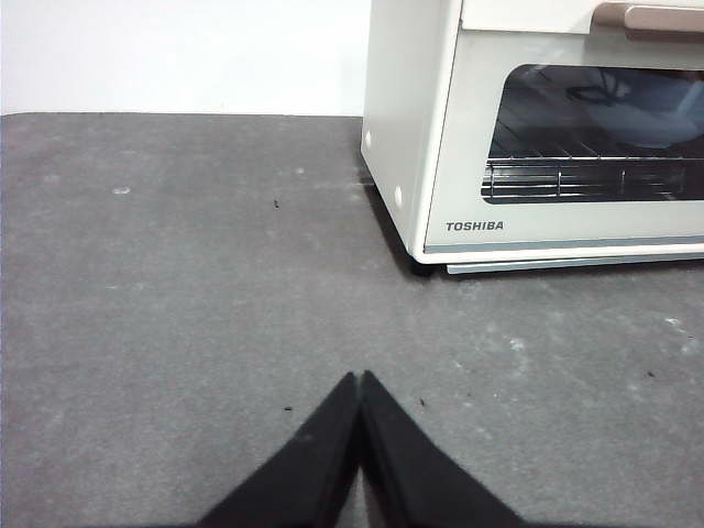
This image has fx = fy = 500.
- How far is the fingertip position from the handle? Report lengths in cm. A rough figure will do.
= 25
